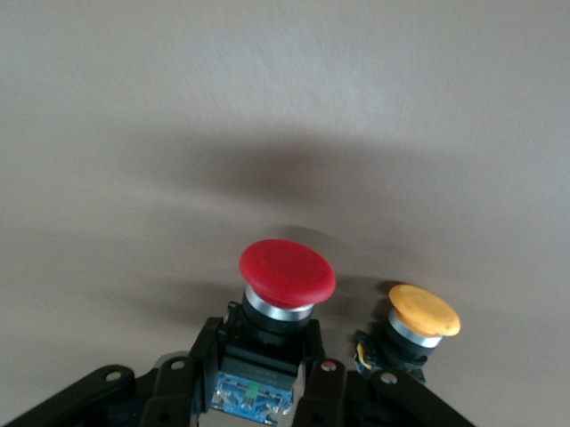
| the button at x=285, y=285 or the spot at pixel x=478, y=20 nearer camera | button at x=285, y=285 |
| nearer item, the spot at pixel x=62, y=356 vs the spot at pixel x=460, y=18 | spot at pixel x=460, y=18 |
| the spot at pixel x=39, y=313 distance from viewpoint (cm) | 22 |
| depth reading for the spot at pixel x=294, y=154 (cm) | 19 |
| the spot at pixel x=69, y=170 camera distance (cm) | 19 |
